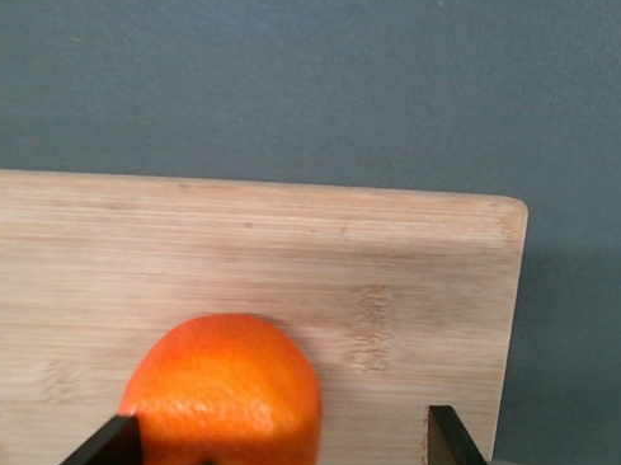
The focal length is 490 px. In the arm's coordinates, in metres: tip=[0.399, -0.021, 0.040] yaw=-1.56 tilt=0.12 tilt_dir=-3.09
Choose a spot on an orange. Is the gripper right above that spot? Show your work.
Orange: pixel (225, 399)
Where the gripper would land: (286, 439)
Offset right in the picture ≈ -0.018 m
Offset up in the picture ≈ 0.022 m
Picture right, in the arm's axes = (cos(yaw), sin(yaw)) = (cos(-1.56), sin(-1.56)) = (0.011, -1.000)
Picture up, in the arm's axes = (-sin(yaw), cos(yaw)) = (1.000, 0.011)
Move = offset right × picture right + offset up × picture up = -0.018 × (0.011, -1.000) + 0.022 × (1.000, 0.011) = (0.022, 0.018) m
Target = tip + move = (0.399, -0.021) + (0.022, 0.018) = (0.421, -0.003) m
Length of the move = √(0.022² + 0.018²) = 0.028 m
Lined up (within 0.02 m)? 0.028 ≥ 0.02, so no
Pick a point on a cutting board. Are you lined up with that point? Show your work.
Cutting board: pixel (47, 278)
Where the gripper would land: (286, 439)
Offset right in the picture ≈ -0.092 m
Offset up in the picture ≈ 0.049 m
Picture right, in the arm's axes = (cos(yaw), sin(yaw)) = (cos(-1.56), sin(-1.56)) = (0.011, -1.000)
Picture up, in the arm's axes = (-sin(yaw), cos(yaw)) = (1.000, 0.011)
Move = offset right × picture right + offset up × picture up = -0.092 × (0.011, -1.000) + 0.049 × (1.000, 0.011) = (0.048, 0.093) m
Target = tip + move = (0.399, -0.021) + (0.048, 0.093) = (0.447, 0.072) m
Length of the move = √(0.048² + 0.093²) = 0.105 m
Lined up (within 0.02 m)? 0.105 ≥ 0.02, so no
